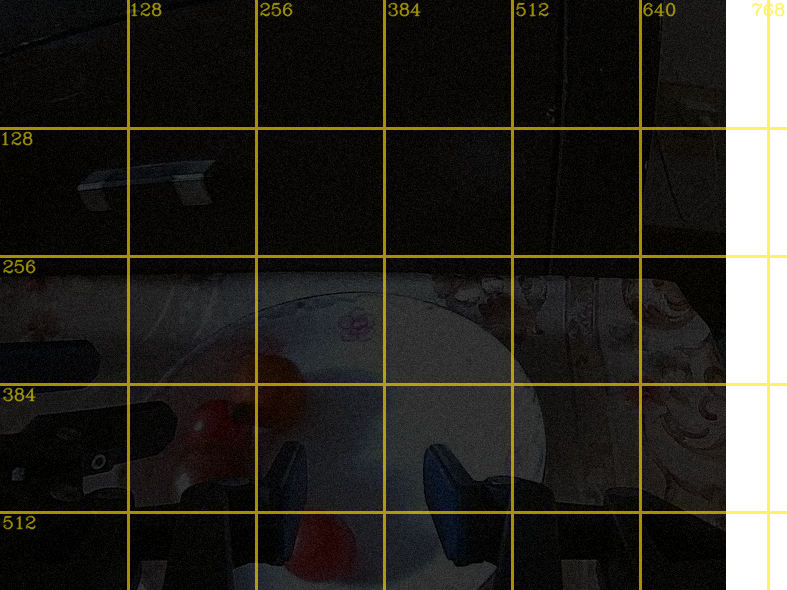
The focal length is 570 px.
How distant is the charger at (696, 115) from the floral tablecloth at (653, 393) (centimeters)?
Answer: 48.1 cm
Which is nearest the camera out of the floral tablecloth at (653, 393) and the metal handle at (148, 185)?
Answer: the floral tablecloth
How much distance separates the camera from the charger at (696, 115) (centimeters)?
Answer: 56.1 cm
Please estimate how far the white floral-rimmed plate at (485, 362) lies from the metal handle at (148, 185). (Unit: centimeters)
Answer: 20.6 cm
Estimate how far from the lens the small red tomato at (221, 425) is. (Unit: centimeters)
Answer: 22.9 cm
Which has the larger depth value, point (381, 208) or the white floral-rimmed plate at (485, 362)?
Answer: point (381, 208)
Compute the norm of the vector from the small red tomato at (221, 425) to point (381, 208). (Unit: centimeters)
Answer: 14.3 cm
